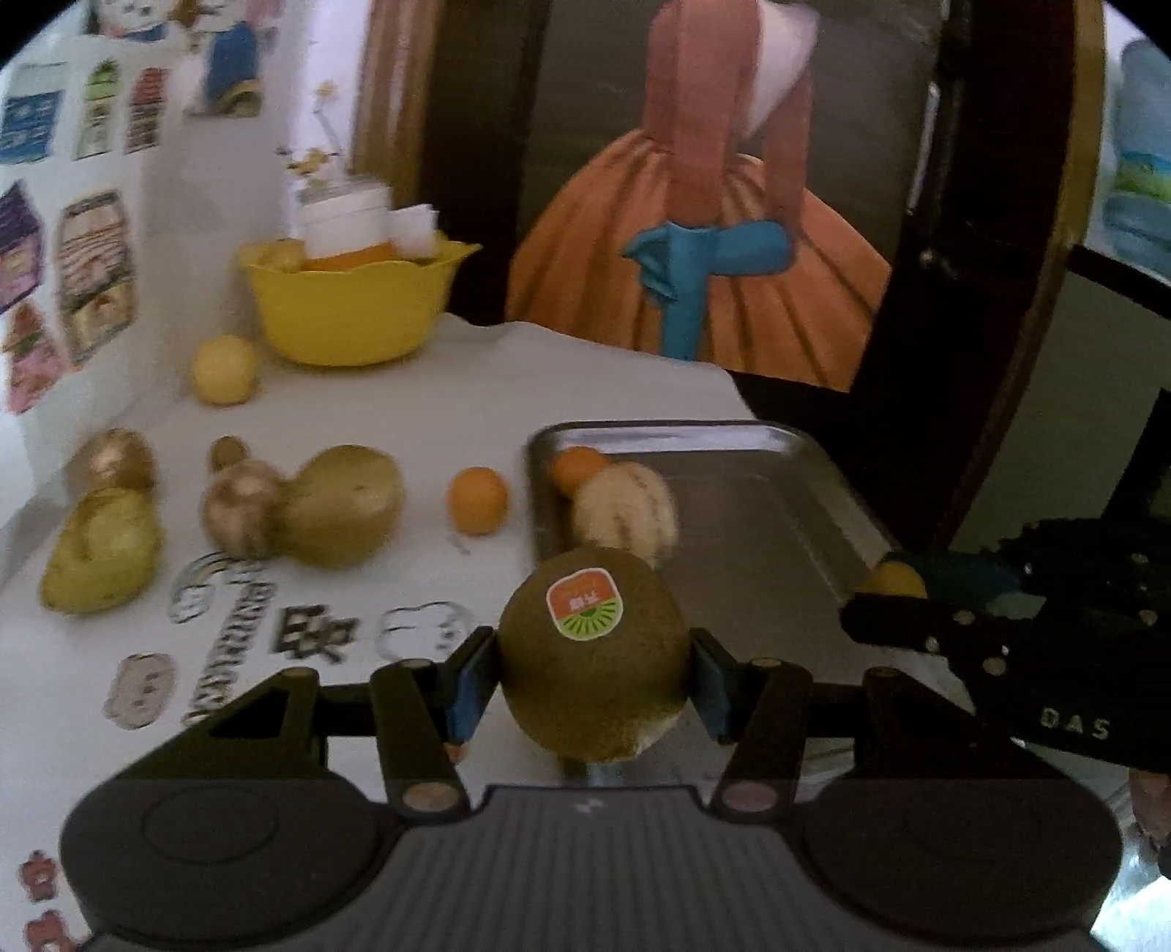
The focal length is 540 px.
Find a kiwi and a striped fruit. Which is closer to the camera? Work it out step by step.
Kiwi: at (595, 682), depth ≈ 12.7 cm
Striped fruit: at (623, 507), depth ≈ 24.4 cm
Depths: 12.7 < 24.4
Closer: kiwi
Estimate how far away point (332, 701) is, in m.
0.091
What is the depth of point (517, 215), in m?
0.689
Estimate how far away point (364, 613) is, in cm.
22.3
